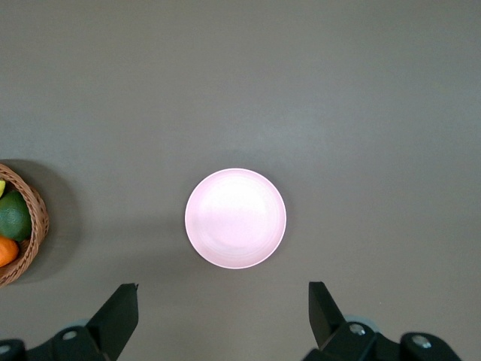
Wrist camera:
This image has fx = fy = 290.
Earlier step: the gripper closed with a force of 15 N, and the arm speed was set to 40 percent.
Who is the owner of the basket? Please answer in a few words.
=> The photo cannot tell.
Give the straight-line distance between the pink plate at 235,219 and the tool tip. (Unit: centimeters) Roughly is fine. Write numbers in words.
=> forty-two centimetres
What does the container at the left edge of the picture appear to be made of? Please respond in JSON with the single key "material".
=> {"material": "wicker"}
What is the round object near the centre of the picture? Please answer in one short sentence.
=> It is a pink plate.
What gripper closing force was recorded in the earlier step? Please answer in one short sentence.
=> The recorded gripper closing force was 15 N.
